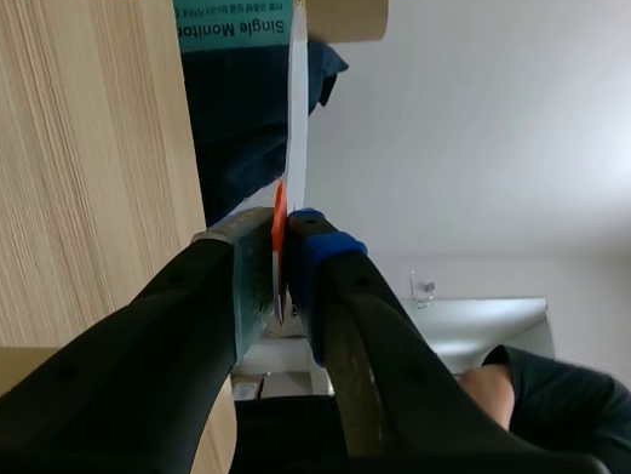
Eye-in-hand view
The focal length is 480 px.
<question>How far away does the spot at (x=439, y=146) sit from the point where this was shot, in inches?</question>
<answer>62.3 in</answer>
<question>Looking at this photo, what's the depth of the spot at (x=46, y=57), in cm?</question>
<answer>26.4 cm</answer>
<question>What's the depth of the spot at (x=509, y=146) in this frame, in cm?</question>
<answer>155.0 cm</answer>
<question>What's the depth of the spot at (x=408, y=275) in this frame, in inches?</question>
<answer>101.1 in</answer>
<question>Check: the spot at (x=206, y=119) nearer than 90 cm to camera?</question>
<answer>yes</answer>
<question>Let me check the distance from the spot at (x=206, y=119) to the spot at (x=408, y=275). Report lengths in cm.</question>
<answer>216.1 cm</answer>
